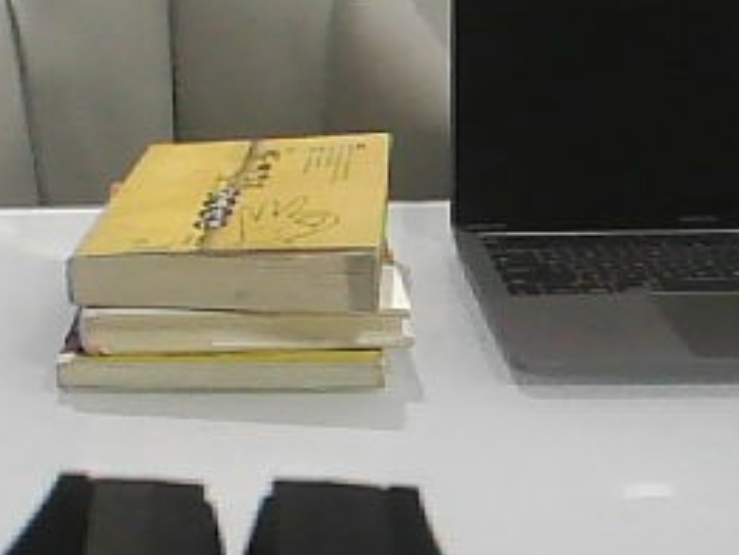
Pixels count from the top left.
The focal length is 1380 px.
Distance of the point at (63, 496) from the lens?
11.1 centimeters.

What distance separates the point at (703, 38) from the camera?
83.4 centimeters.

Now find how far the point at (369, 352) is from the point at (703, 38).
32.3 centimeters.

